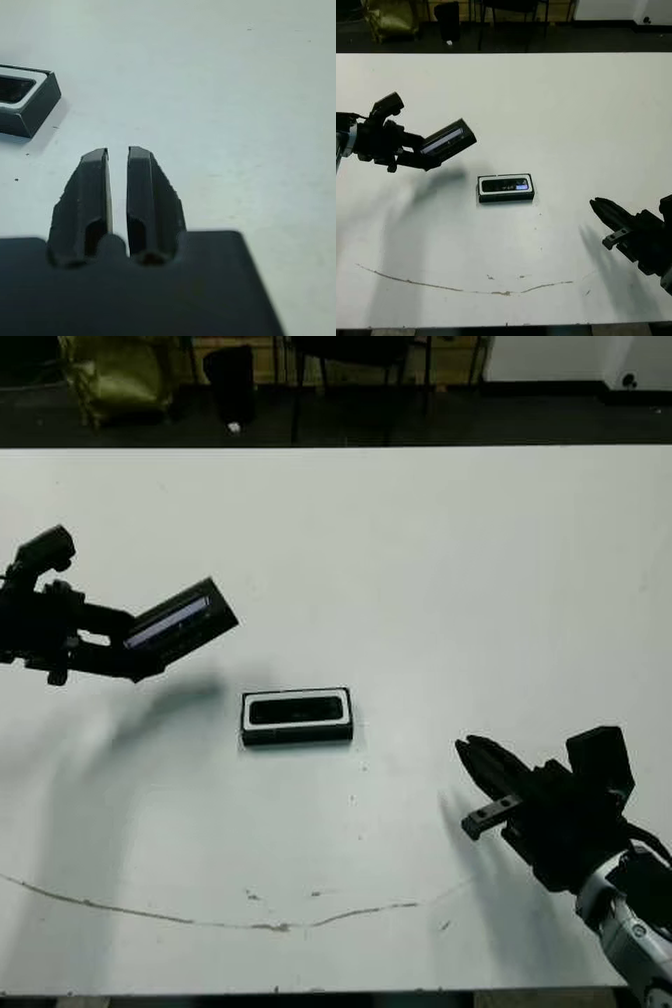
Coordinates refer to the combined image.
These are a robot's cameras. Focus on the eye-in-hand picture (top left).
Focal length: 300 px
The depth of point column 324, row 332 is 130 mm.
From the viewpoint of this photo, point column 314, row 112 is 212 mm away.
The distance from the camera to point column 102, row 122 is 205 mm.
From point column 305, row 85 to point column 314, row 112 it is 29 mm.
